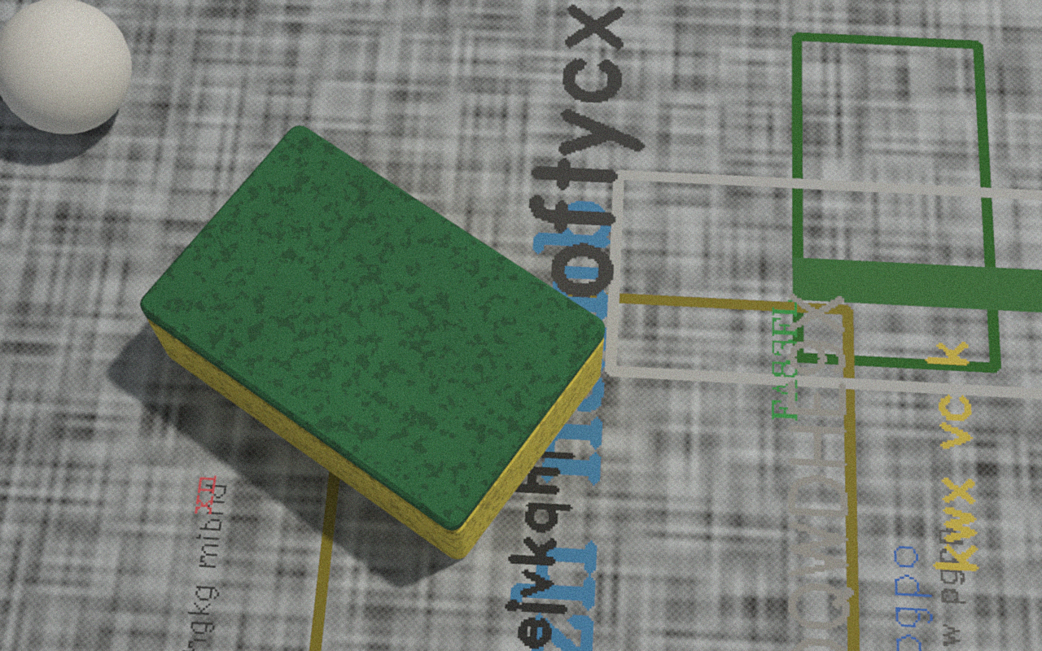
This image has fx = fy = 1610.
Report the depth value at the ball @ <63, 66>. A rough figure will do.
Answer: 46 centimetres
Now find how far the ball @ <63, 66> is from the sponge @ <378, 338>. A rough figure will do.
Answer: 13 centimetres
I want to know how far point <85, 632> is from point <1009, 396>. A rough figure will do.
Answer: 26 centimetres
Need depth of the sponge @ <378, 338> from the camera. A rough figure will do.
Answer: 43 centimetres
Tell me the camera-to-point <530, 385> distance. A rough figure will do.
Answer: 42 centimetres
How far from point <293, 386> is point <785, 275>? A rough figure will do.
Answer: 15 centimetres
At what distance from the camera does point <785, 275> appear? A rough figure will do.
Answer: 47 centimetres
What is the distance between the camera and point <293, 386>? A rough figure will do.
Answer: 42 centimetres
